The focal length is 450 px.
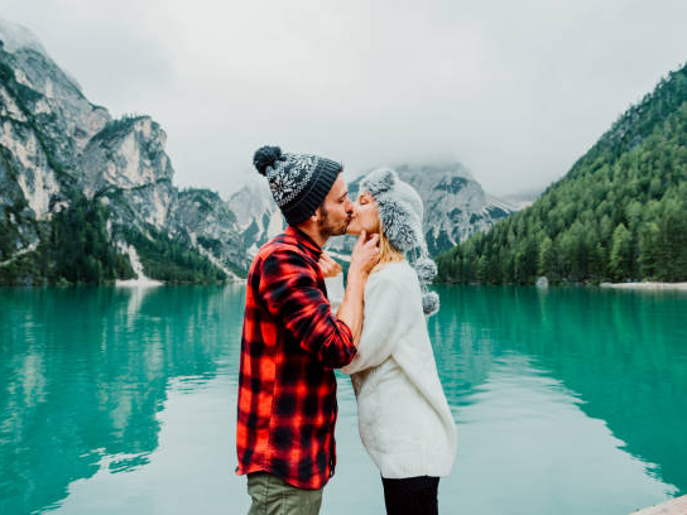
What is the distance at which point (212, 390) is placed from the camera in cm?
1630

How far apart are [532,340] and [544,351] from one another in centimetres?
368

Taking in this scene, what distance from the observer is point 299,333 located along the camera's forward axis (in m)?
2.03

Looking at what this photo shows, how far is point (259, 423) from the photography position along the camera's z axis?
2265mm

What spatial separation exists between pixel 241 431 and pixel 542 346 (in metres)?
24.5

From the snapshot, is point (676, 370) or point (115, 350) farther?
point (115, 350)

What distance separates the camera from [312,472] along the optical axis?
2.25 metres

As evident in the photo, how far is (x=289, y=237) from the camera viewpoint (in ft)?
7.46

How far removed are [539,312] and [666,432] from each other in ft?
107

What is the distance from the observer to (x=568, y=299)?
57590mm

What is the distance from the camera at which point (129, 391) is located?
16.3 meters

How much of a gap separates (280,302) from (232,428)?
11599 mm

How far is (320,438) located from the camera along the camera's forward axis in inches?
91.9

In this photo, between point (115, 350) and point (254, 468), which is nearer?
point (254, 468)

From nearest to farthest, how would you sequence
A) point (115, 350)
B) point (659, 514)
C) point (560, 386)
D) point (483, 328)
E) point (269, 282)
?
point (269, 282) < point (659, 514) < point (560, 386) < point (115, 350) < point (483, 328)

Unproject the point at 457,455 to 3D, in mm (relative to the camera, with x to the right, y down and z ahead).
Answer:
(2587, 4465, 10125)

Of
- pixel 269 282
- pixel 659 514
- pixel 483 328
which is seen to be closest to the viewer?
pixel 269 282

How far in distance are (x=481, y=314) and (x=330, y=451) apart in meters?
41.2

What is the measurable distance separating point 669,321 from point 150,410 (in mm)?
33511

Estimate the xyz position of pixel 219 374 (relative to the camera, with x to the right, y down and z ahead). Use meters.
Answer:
(-5.19, 4.87, 18.89)

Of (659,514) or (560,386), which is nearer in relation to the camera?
(659,514)

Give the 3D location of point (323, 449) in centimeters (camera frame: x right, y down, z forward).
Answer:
(-10, 100, 235)

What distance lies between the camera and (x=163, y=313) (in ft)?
159
